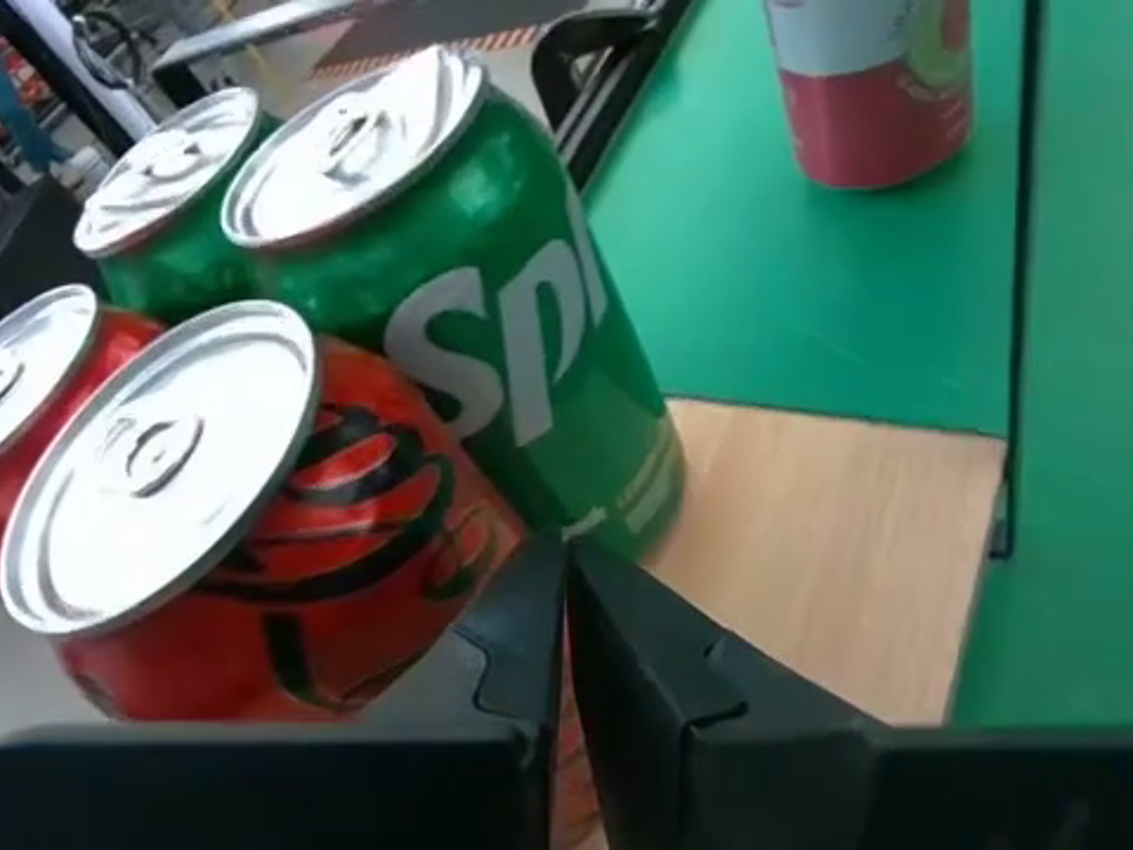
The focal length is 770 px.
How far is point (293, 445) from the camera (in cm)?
9.3
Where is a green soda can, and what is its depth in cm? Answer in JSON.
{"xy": [173, 270], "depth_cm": 16.6}
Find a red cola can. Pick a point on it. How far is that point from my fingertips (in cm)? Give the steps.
Where the fingertips would meet: pixel (563, 565), depth ~ 11.0 cm
Red cola can: pixel (263, 527), depth ~ 9.2 cm
Ahead = object depth - fingertip depth = 9.2 - 11.0 = -1.8 cm
Right of the fingertips ~ -3.8 cm
Down from the fingertips ~ -0.8 cm
Distance = sqrt(ahead**2 + right**2 + down**2) = sqrt((-1.8)**2 + (-3.8)**2 + (-0.8)**2) = 4.3 cm
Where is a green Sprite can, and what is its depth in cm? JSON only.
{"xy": [404, 216], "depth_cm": 12.4}
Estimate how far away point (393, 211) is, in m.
0.123
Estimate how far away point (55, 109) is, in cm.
304.4
